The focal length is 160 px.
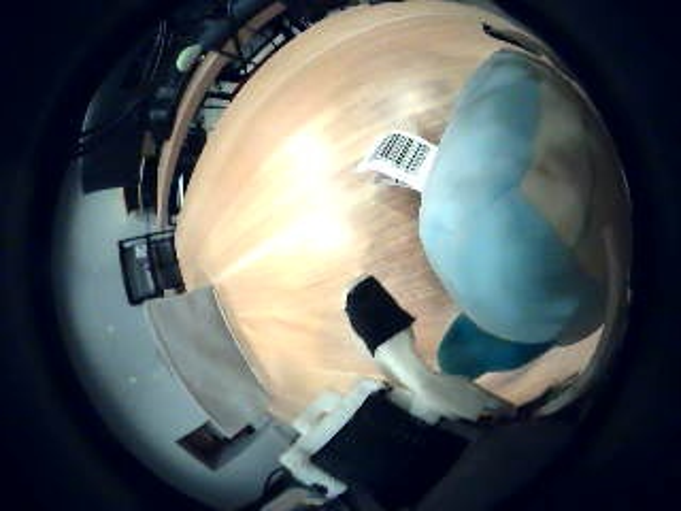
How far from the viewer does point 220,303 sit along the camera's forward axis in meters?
0.287

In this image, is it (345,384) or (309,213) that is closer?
(309,213)

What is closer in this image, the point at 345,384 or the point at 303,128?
the point at 303,128

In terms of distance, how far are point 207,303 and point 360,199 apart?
35.3cm

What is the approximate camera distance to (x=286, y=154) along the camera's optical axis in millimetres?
130

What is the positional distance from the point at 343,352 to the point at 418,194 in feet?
0.504

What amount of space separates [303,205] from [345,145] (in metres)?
0.059

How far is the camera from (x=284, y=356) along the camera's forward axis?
205 millimetres

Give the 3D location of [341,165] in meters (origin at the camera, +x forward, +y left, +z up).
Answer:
(0.108, -0.003, 0.063)

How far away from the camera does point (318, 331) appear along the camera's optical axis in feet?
0.508

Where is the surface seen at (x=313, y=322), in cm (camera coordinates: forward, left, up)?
(15.5, 2.4, -7.3)

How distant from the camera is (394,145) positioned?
60 mm

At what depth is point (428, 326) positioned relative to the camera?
10.0 centimetres

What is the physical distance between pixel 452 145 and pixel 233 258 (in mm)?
264

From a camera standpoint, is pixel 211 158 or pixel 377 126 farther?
pixel 211 158

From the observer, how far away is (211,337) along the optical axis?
0.796 feet

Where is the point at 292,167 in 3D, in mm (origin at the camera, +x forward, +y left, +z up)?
(130, 40, 75)

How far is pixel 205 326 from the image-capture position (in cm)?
24.0

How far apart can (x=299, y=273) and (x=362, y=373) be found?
0.123 meters

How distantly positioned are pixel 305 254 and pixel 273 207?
58mm

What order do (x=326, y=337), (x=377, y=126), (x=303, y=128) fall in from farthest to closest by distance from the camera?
1. (x=326, y=337)
2. (x=303, y=128)
3. (x=377, y=126)

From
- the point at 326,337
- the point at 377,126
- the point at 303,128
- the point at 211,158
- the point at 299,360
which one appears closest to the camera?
the point at 377,126

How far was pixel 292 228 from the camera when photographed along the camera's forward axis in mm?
143
